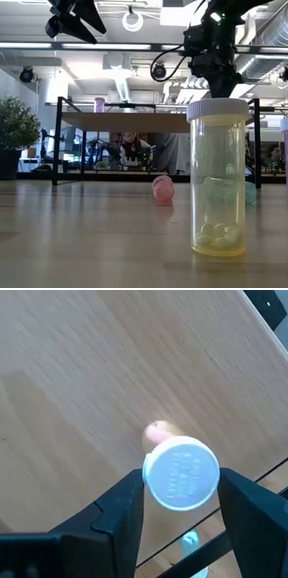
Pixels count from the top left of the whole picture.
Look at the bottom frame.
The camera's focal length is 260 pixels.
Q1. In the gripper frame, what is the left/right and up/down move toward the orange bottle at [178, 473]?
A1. left by 4 millimeters / up by 9 millimeters

